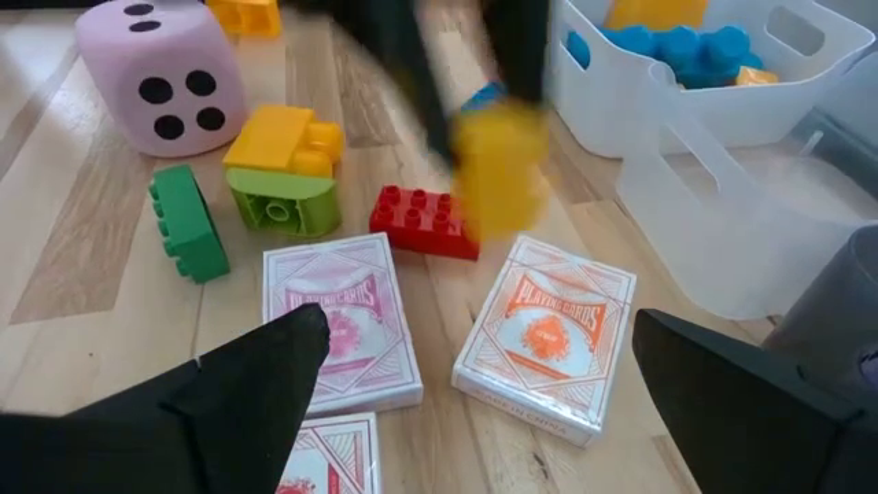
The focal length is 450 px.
How much left-right adjustment before the fingers are lined up with the small yellow block at 288,143?
1) 10.3 centimeters to the left
2) 10.3 centimeters to the right
1) 10.3 centimeters to the left
Give the lateral move that would center the gripper on the green block at 187,228.
1) 13.8 centimeters to the right
2) 13.8 centimeters to the left
2) 13.8 centimeters to the left
How far off is the red block at 419,224 from the hand's fingertips?
1) 3.9 centimeters
2) 14.8 centimeters
3) 7.6 centimeters
2) 14.8 centimeters
